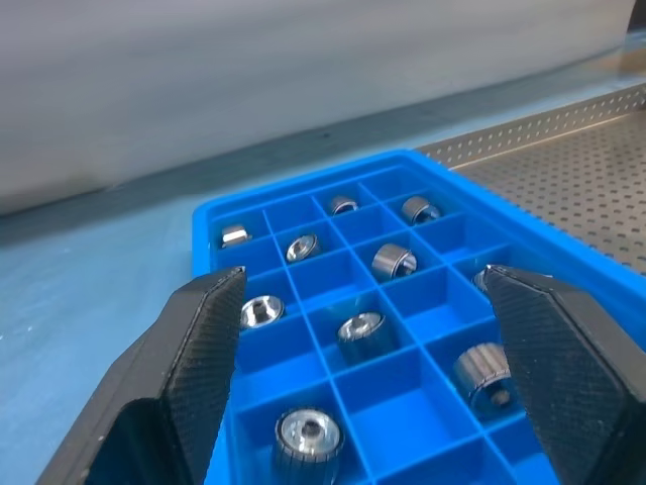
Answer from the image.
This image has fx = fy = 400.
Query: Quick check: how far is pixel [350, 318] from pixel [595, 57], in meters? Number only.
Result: 0.916
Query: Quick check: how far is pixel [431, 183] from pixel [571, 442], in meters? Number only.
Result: 0.322
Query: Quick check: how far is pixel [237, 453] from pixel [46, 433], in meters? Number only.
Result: 0.178
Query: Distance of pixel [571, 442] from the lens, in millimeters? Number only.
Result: 70
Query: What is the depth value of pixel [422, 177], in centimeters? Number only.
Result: 38.8
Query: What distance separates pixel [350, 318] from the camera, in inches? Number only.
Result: 10.3
